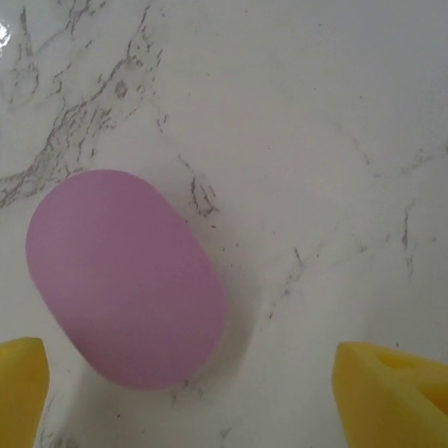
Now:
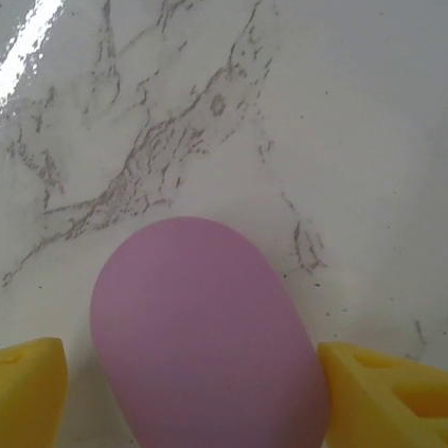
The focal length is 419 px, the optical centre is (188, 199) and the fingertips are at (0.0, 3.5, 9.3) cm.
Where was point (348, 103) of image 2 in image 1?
[226, 81]
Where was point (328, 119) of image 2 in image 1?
[211, 94]
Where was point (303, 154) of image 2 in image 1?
[193, 123]
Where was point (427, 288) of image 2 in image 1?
[301, 222]
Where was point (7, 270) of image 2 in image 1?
out of view
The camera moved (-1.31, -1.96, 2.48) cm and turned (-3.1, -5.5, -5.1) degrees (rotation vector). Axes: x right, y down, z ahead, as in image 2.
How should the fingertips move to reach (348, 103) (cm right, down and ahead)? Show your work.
In image 1: (226, 81)
Lens distortion: small
With the camera's turn undone = (226, 81) rotated by (3.1, 5.5, 5.1) degrees = (280, 60)
Disparity in x = 280 - 348 = -68 px
Pixels from centre = 280 - 188 = 92 px
Depth = (focal length * move right - pixels from centre * move ahead) / disparity = (419 * (-1.31) - 92 * 2.48) / (-68) = (-548.89 - 228.16) / (-68) = -777.05 / (-68) = 11.4 cm
Right of the camera = (x - centre x) * depth / focal length = (348 - 188) * 11.4 / 419 = 4.4 cm
Down from the camera = (y - centre y) * depth / focal length = (103 - 199) * 11.4 / 419 = -2.6 cm
Offset = (right, down, depth) - fingertips = (4.4, -2.6, 11.4) - (0.0, 3.5, 9.3) = (4.4, -6.1, 2.1) cm
Would closing now pinch that exact spot? no
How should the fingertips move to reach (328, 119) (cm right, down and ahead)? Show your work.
In image 1: (211, 94)
Lens distortion: small
With the camera's turn undone = (211, 94) rotated by (3.1, 5.5, 5.1) degrees = (263, 73)
Disparity in x = 263 - 328 = -65 px
Pixels from centre = 263 - 188 = 75 px
Depth = (focal length * move right - pixels from centre * move ahead) / disparity = (419 * (-1.31) - 75 * 2.48) / (-65) = (-548.89 - 186) / (-65) = -734.89 / (-65) = 11.3 cm
Right of the camera = (x - centre x) * depth / focal length = (328 - 188) * 11.3 / 419 = 3.8 cm
Down from the camera = (y - centre y) * depth / focal length = (119 - 199) * 11.3 / 419 = -2.2 cm
Offset = (right, down, depth) - fingertips = (3.8, -2.2, 11.3) - (0.0, 3.5, 9.3) = (3.8, -5.7, 2.0) cm
Would closing now pinch that exact spot? no
